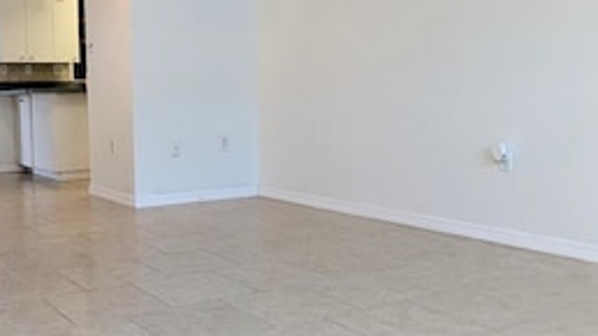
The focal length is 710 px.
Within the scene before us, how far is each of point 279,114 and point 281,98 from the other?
0.13m

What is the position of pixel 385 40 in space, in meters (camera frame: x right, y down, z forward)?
(0.51, -0.79, 4.55)

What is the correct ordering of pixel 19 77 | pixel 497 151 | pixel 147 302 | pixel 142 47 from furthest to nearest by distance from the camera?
pixel 19 77 → pixel 142 47 → pixel 497 151 → pixel 147 302

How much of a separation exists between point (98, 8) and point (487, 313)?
152 inches

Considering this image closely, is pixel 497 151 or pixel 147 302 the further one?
pixel 497 151

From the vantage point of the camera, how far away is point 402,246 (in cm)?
391

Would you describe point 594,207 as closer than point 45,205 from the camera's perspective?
Yes

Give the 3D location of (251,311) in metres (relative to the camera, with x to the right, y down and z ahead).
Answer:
(-0.19, 0.54, 2.74)

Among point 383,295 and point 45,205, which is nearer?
point 383,295

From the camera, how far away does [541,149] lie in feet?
12.5

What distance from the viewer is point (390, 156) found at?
15.0 feet

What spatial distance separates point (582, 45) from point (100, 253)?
100 inches

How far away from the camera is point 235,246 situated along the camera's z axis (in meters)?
3.85

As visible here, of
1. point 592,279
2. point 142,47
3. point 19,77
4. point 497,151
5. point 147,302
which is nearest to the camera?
point 147,302

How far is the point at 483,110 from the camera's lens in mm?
4061

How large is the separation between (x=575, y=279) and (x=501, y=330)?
2.82 ft

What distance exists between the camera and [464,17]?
4.10m

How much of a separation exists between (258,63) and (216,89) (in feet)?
1.29

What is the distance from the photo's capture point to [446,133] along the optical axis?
168 inches

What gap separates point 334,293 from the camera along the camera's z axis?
3008mm

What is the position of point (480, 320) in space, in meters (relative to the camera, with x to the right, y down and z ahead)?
(0.62, 0.54, 2.72)

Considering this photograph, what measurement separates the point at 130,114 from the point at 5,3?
10.3 ft

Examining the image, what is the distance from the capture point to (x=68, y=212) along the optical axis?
494 centimetres
